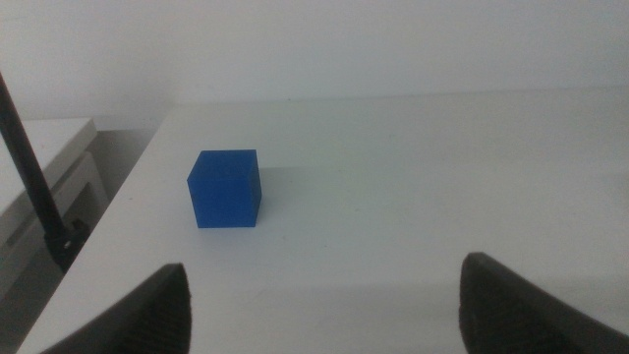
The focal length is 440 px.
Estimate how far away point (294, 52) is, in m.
0.60
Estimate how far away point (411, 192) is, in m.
0.43
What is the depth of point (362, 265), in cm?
34.6
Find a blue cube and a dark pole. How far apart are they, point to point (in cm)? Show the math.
Blue cube: at (225, 189), depth ≈ 36.8 cm
Dark pole: at (34, 187), depth ≈ 40.6 cm
Gap in the image plane ≈ 18.0 cm
Depth gap = 40.6 - 36.8 = 3.8 cm
Total distance = √(gap in the image plane² + depth gap²) = √(18.0² + 3.8²) = 18.4 cm
